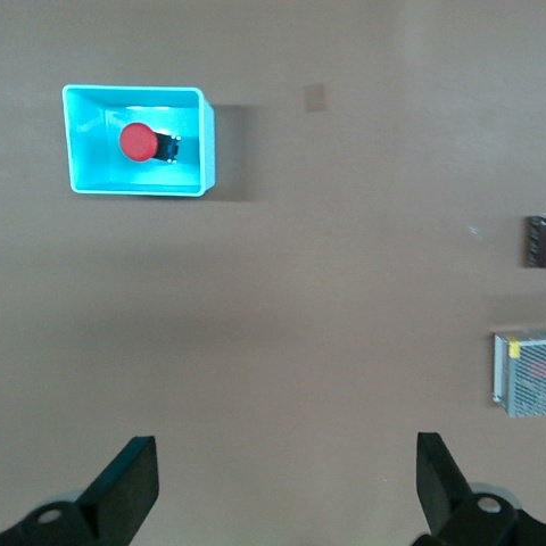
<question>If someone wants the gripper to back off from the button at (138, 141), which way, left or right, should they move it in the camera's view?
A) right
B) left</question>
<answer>A)</answer>
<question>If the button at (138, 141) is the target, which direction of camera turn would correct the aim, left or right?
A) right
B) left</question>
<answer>B)</answer>
